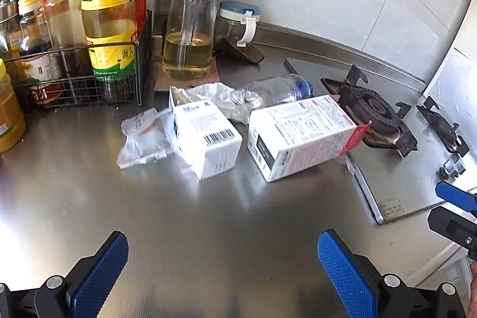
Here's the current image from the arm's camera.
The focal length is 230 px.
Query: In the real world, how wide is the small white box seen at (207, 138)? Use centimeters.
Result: 8.8cm
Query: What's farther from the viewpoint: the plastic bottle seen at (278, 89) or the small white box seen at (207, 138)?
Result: the plastic bottle
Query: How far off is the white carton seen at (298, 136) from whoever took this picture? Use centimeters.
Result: 21.8cm
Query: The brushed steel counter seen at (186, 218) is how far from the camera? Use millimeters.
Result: 213mm
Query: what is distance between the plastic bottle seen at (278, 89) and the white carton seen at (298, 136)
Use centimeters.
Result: 8.0cm
